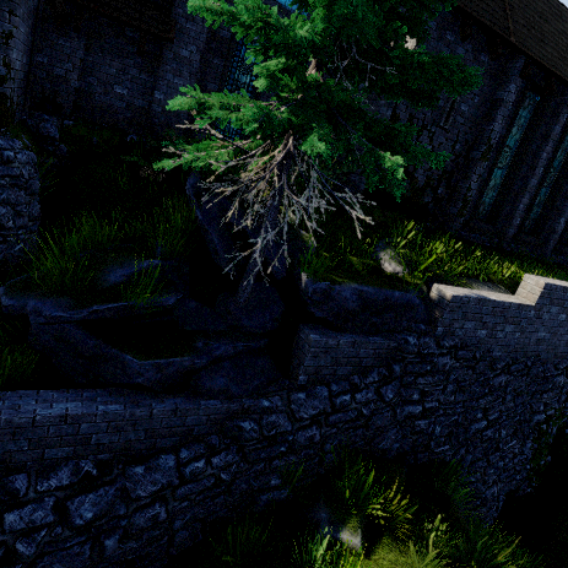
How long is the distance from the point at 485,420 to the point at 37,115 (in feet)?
44.4

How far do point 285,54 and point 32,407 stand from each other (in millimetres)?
5825

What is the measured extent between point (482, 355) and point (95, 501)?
8.22m

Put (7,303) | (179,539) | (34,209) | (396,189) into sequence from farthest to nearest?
(34,209)
(179,539)
(7,303)
(396,189)

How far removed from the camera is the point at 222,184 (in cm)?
667

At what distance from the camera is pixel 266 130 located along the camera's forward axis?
4508mm

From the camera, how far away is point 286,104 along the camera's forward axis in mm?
5080

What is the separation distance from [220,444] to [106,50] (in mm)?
9994

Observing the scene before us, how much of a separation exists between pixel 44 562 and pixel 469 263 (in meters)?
10.4

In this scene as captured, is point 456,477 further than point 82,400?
Yes

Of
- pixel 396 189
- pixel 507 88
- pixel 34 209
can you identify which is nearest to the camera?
pixel 396 189

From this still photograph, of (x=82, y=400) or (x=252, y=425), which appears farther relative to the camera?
(x=252, y=425)

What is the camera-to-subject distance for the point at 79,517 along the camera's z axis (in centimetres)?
559

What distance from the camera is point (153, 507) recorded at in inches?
244

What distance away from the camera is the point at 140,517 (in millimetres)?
6134

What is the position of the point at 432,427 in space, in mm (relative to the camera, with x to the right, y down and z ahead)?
(3222, 3073, 9018)

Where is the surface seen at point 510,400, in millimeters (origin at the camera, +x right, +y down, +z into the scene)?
(5794, 2919, 10566)

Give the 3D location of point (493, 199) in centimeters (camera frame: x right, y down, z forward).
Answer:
(772, -318, 1442)

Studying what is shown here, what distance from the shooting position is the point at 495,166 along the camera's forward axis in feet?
43.4

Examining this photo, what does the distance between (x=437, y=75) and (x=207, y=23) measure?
3164 millimetres

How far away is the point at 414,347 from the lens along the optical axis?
799 cm

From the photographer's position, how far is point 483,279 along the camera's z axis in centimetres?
1049

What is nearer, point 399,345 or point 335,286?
point 335,286
